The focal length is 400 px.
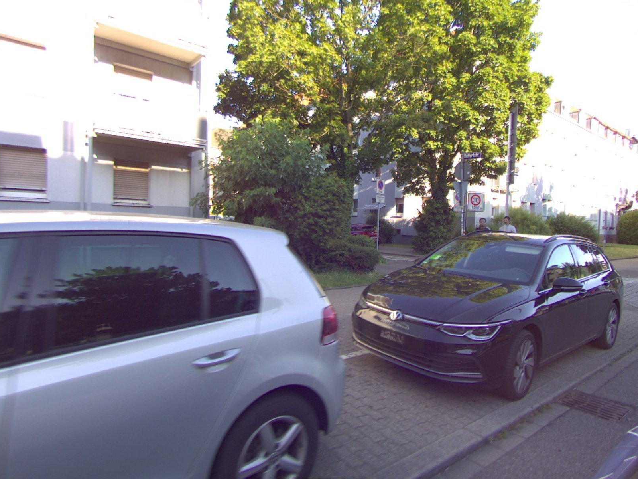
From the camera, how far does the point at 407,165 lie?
941 inches

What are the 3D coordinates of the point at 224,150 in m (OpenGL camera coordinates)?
(-2.77, 2.52, -11.61)

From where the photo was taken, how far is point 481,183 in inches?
982

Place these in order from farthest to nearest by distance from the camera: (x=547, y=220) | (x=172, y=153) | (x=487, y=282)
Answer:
(x=547, y=220) > (x=172, y=153) > (x=487, y=282)

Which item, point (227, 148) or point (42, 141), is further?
point (42, 141)

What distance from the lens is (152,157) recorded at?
1274 cm

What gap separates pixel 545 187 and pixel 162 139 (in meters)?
30.4

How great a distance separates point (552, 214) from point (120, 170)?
32.3 metres

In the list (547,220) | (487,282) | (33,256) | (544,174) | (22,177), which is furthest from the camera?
(544,174)

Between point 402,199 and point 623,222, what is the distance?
27803 mm

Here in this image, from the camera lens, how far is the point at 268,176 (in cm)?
1026

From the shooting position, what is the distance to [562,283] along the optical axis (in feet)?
12.8

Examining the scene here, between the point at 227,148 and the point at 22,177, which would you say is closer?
the point at 227,148

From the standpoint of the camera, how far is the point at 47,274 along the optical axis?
1.58m

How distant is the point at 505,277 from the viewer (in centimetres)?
411

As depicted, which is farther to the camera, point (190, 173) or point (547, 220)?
point (547, 220)

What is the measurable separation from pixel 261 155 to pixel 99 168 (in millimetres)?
5321

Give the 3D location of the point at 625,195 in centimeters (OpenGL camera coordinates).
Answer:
(3546, 485, -4535)

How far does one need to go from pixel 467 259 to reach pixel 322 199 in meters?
5.08

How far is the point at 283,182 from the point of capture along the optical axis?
10587 millimetres

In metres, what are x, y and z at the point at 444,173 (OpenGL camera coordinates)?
(6.36, 3.19, -19.84)

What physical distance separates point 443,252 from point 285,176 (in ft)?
19.7

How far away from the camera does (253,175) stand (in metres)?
10.2
